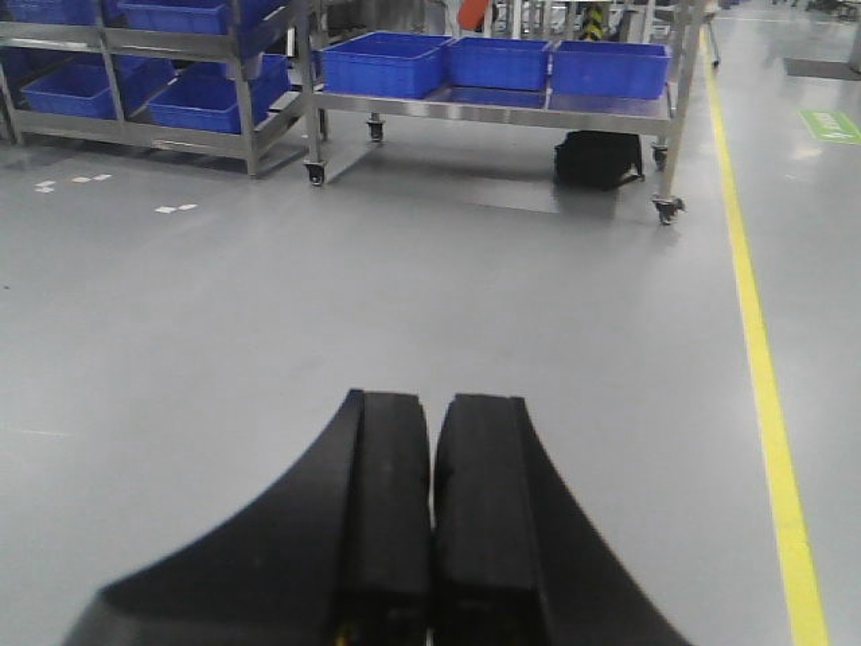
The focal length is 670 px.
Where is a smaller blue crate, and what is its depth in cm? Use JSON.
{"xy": [381, 63], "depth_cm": 257.8}
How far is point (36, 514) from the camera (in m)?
1.274
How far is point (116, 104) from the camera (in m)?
2.902
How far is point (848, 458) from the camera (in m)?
1.409
